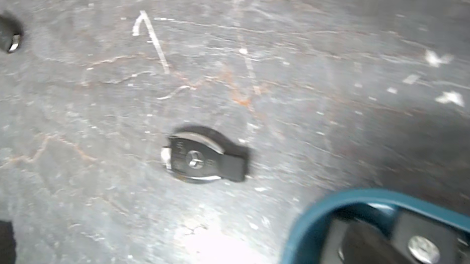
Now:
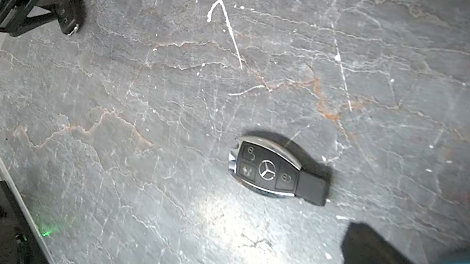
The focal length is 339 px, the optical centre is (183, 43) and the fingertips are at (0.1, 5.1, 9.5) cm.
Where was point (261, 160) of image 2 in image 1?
[189, 152]
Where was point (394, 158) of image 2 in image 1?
[294, 128]
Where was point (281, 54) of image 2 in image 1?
[198, 55]
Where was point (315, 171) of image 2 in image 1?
[235, 153]
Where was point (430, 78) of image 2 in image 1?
[313, 57]
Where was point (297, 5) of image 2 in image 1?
[207, 10]
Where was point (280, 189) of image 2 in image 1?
[208, 174]
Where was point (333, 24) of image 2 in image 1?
[237, 23]
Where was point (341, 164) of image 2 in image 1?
[255, 142]
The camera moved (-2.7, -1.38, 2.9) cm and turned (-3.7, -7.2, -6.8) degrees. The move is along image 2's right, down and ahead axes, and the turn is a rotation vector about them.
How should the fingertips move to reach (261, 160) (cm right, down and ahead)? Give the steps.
In image 1: (189, 152)
Lens distortion: small
Corrected for the turn = (189, 152) rotated by (3.7, 7.2, 6.8) degrees = (220, 132)
Disparity in x = 220 - 261 = -41 px
Pixels from centre = 220 - 183 = 37 px
Depth = (focal length · move right - pixels from centre · move ahead) / disparity = (339 · (-2.7) - 37 · 2.9) / (-41) = (-915.3 - 107.3) / (-41) = -1022.6 / (-41) = 24.9 cm
Right of the camera ≈ 5.7 cm
Down from the camera ≈ 8.0 cm
From the fingertips = (right, down, depth) - fingertips = (5.7, 8.0, 24.9) - (0.1, 5.1, 9.5) = (5.6, 2.9, 15.4) cm
Between the fingers? no
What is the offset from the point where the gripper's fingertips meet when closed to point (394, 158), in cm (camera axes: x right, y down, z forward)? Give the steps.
In image 1: (294, 128)
Lens distortion: small
Corrected for the turn = (294, 128) rotated by (3.7, 7.2, 6.8) degrees = (331, 124)
Disparity in x = 331 - 394 = -63 px
Pixels from centre = 331 - 183 = 148 px
Depth = (focal length · move right - pixels from centre · move ahead) / disparity = (339 · (-2.7) - 148 · 2.9) / (-63) = (-915.3 - 429.2) / (-63) = -1344.5 / (-63) = 21.3 cm
Right of the camera ≈ 13.3 cm
Down from the camera ≈ 6.7 cm
From the fingertips = (right, down, depth) - fingertips = (13.3, 6.7, 21.3) - (0.1, 5.1, 9.5) = (13.2, 1.6, 11.8) cm
Between the fingers? no
